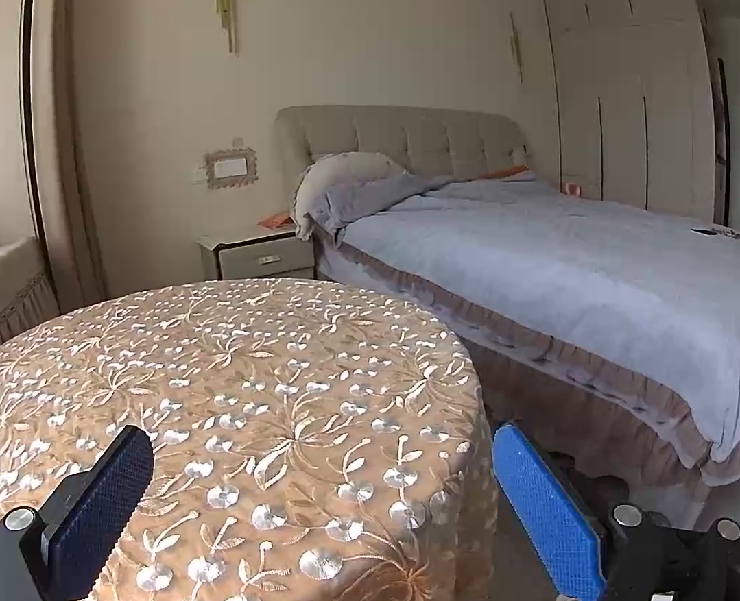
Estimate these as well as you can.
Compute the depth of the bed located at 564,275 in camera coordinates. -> 0.937 m
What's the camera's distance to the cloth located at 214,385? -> 0.425 m
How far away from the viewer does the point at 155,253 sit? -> 1.900 m
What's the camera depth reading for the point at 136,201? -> 1.783 m
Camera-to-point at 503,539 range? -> 0.781 m
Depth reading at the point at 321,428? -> 0.353 m
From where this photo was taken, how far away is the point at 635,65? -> 2.455 m
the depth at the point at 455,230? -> 1.364 m
